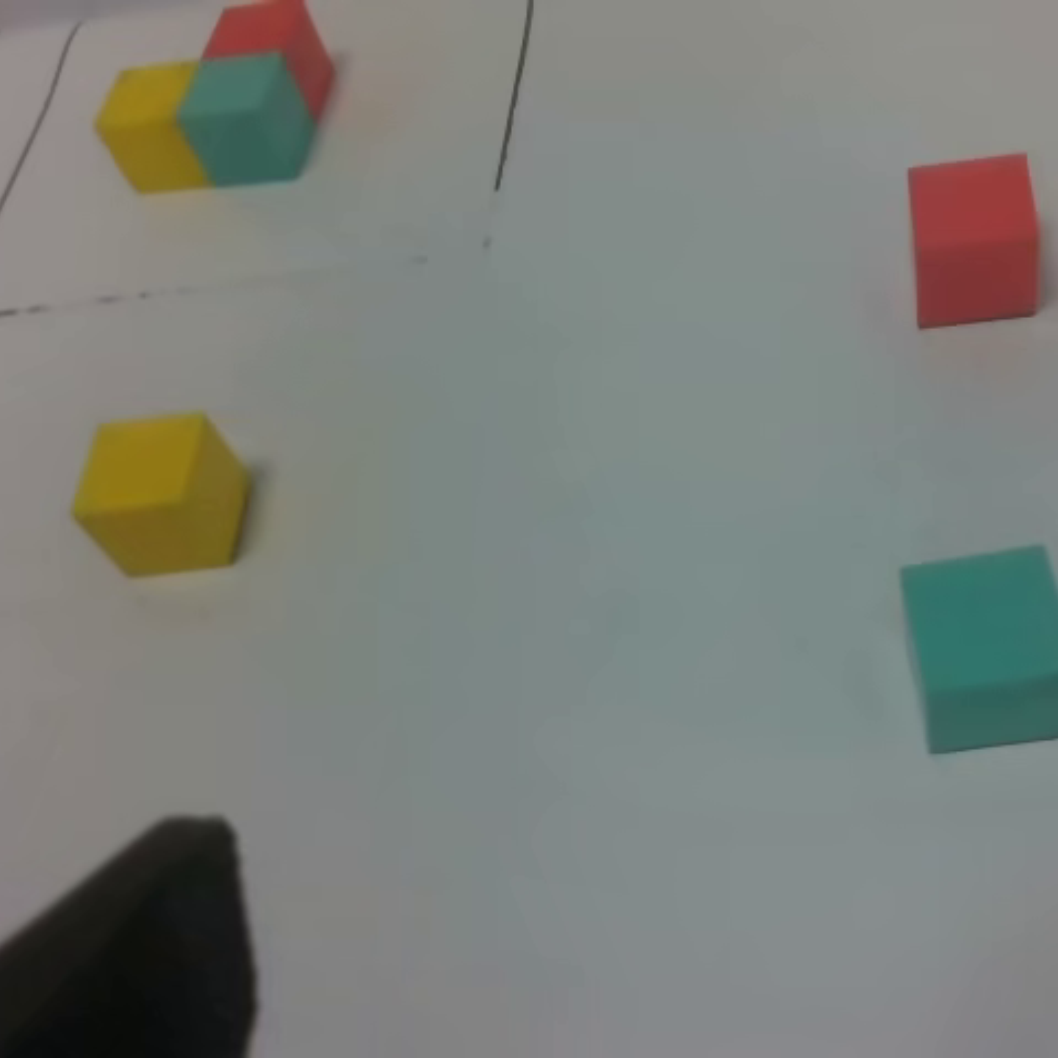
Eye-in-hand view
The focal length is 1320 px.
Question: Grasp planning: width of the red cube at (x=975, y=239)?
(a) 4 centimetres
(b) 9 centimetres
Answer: a

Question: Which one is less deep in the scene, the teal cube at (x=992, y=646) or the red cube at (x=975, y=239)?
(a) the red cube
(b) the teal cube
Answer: b

